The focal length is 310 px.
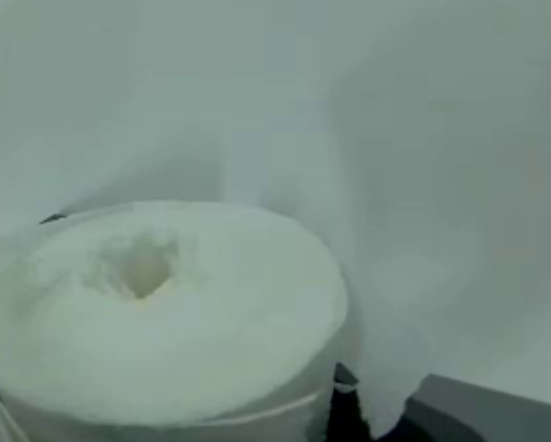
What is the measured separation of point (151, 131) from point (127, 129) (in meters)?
0.016

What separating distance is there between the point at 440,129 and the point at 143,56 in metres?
0.190

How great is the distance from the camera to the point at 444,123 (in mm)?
196

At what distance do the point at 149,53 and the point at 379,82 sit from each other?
0.448ft

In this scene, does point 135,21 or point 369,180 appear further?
point 369,180

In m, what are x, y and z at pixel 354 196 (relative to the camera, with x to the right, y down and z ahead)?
(0.053, -0.016, 0.211)

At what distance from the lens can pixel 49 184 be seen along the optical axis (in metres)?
0.172

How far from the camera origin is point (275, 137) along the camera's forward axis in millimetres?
186

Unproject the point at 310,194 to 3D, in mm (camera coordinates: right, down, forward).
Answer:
(23, -17, 206)

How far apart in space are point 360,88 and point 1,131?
0.242 m

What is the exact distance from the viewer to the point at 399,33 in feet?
0.553

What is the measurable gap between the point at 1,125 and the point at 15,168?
33mm

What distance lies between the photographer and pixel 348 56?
0.559ft

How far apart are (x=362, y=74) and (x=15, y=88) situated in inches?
8.75

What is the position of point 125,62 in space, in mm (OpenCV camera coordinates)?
(-83, -94, 150)

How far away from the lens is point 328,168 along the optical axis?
19.9 centimetres

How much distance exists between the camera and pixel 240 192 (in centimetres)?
19.8

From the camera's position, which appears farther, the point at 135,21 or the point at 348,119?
the point at 348,119

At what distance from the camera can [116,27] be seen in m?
0.140

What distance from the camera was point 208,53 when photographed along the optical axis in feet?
0.517

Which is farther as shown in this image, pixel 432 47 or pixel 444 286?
pixel 444 286
